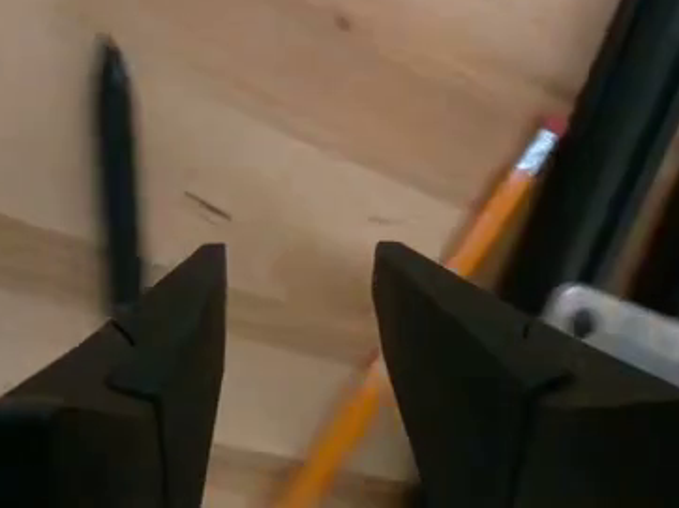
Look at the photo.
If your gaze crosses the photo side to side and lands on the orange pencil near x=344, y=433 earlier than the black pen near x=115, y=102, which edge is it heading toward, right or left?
left
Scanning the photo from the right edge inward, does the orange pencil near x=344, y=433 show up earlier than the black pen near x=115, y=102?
yes
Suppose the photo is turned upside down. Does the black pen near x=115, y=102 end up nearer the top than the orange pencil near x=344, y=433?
no
